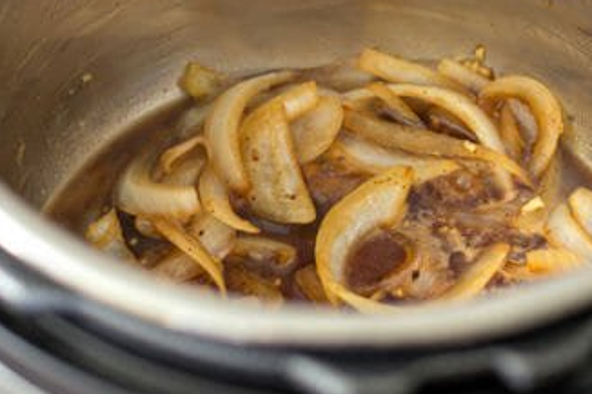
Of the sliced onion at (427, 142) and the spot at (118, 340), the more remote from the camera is the sliced onion at (427, 142).
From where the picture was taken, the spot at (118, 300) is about 53.2 cm away.
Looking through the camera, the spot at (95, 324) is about 53.7 cm away.
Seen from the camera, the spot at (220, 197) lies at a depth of 72.3 cm.
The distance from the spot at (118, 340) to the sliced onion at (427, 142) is 23.3 cm.
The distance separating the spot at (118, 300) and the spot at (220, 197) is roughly 19.3 cm.
